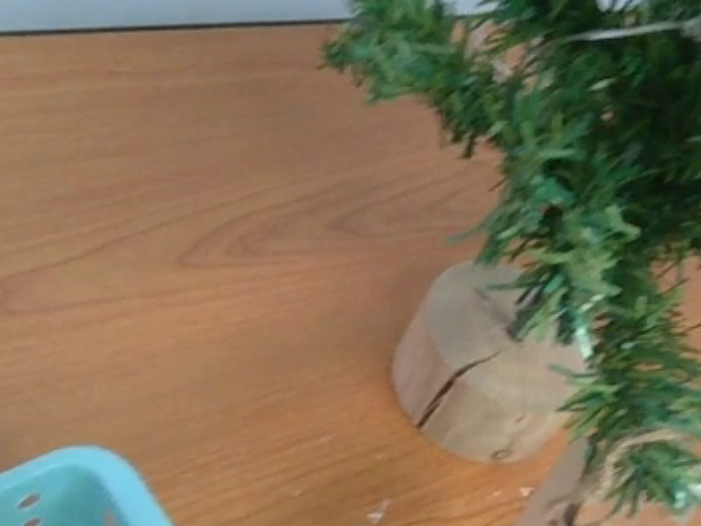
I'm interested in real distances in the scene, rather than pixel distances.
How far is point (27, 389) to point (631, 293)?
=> 25.5 cm
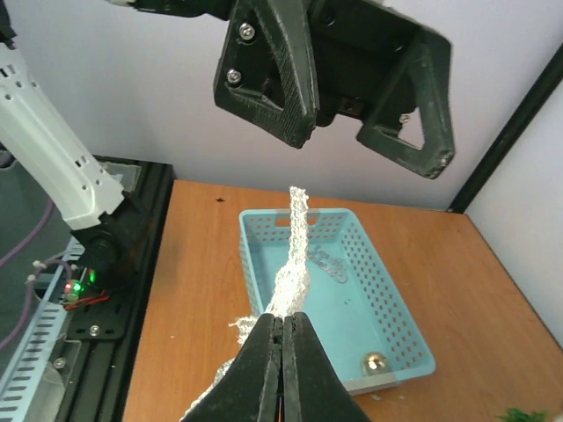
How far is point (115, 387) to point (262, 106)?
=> 42.0 cm
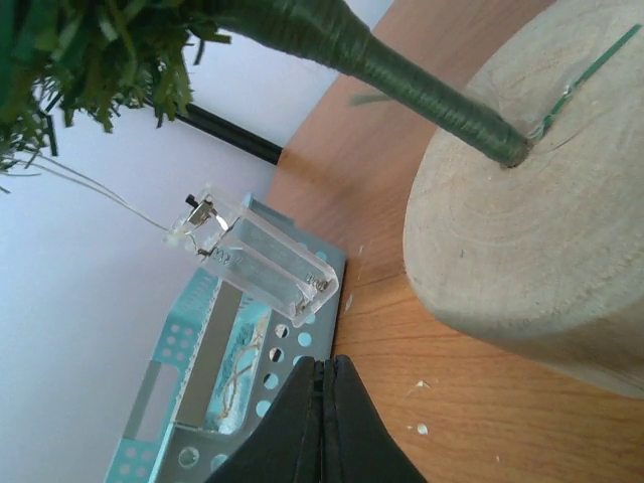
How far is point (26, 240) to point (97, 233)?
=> 9.6 cm
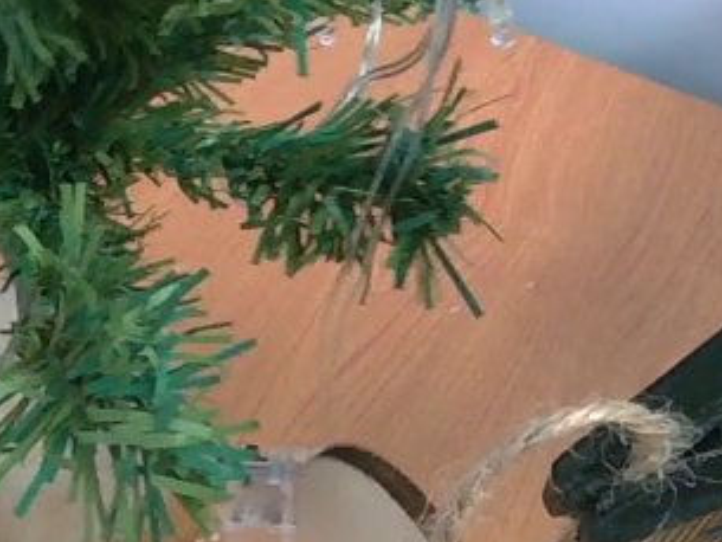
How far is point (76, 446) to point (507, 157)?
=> 43.5 cm
